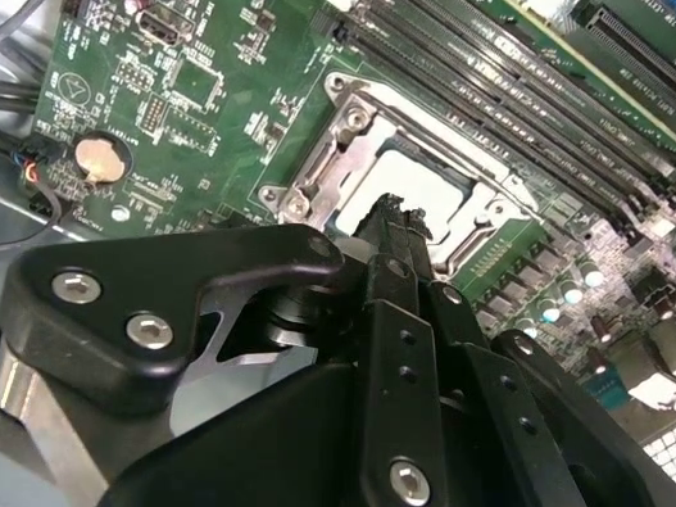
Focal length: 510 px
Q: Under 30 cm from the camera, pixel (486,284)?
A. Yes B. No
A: A
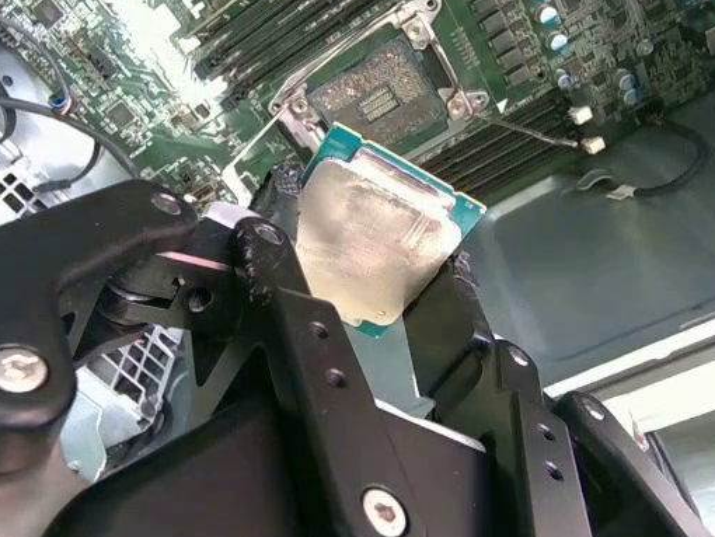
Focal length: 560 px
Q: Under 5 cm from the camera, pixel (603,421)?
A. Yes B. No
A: B
